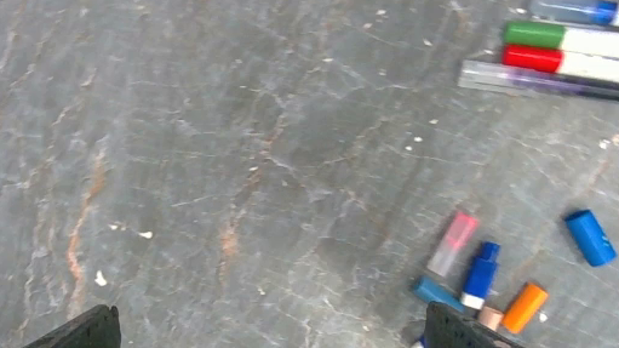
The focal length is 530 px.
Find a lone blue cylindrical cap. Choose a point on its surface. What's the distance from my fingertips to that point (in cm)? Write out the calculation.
Where the fingertips would meet: at (270, 313), depth ≈ 14.9 cm
Lone blue cylindrical cap: at (590, 238), depth ≈ 29.3 cm
Ahead = object depth − fingertip depth = 29.3 − 14.9 = 14.4 cm
Right of the fingertips ≈ 17.8 cm
Down from the fingertips ≈ -2.4 cm
Total distance = √(ahead² + right² + down²) = √(14.4² + 17.8² + (-2.4)²) = 23.0 cm
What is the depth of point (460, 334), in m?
0.12
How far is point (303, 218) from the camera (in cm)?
33.2
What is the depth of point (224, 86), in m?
0.33
